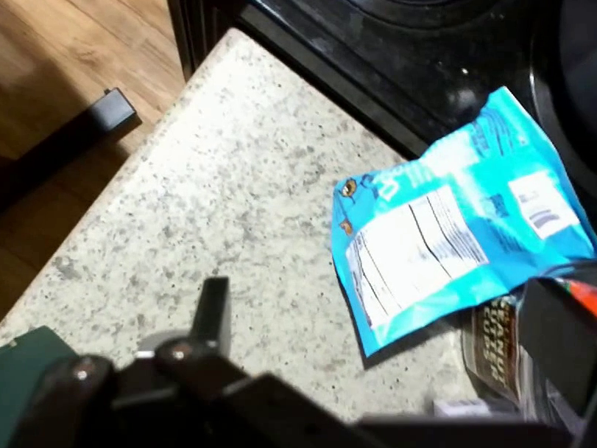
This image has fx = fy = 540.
The estimated depth of the bright blue snack pack at pixel (453, 227) from the camera is 0.354 metres.
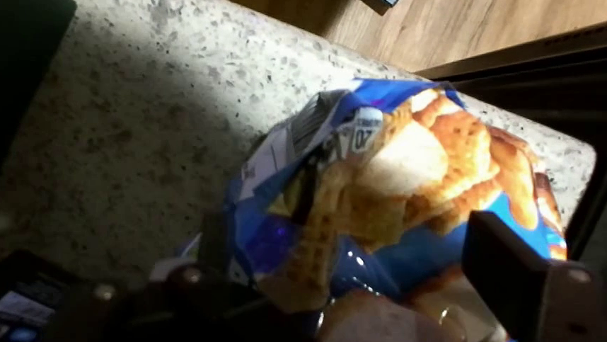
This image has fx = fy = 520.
The estimated depth of the spot at (495, 146) from the camera is 0.220 metres.
